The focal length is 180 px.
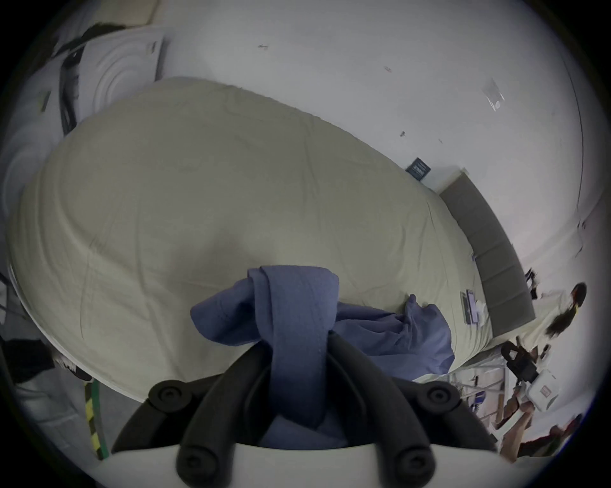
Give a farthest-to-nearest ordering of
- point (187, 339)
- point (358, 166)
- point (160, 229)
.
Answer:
point (358, 166)
point (160, 229)
point (187, 339)

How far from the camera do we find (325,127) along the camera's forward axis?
0.743 meters

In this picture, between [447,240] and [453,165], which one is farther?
[453,165]

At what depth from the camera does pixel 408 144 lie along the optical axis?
3.233ft

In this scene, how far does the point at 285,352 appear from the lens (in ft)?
0.251

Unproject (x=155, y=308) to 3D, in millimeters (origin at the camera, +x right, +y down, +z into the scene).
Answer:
(-202, 86, 178)

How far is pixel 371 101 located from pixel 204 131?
0.933 metres

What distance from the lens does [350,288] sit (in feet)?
1.062

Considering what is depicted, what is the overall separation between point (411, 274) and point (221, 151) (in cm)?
57.6

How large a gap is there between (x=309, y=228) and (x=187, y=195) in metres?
0.244

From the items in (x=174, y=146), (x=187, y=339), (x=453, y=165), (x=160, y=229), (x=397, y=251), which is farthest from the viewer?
(x=453, y=165)

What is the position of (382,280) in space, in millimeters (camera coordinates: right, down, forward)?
(167, 78, 368)

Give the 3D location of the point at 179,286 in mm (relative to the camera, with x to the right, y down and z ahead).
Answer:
(-175, 58, 209)

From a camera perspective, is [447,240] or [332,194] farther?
[447,240]

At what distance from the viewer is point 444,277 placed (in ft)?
1.649

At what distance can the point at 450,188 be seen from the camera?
1029 mm

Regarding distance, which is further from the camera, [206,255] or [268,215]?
[268,215]

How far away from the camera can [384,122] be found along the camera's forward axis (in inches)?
34.99

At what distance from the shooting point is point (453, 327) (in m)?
0.406

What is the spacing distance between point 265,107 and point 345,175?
500 mm

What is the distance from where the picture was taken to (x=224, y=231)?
0.279 meters

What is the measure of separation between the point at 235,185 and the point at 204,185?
2.50 inches

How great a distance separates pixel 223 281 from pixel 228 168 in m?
0.253
